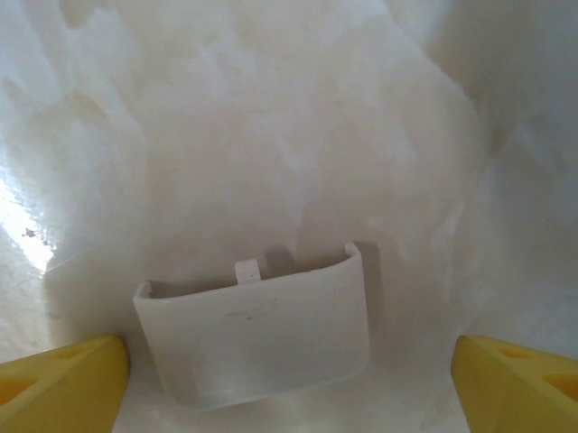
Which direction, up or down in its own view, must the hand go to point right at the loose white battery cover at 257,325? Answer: Should be up.
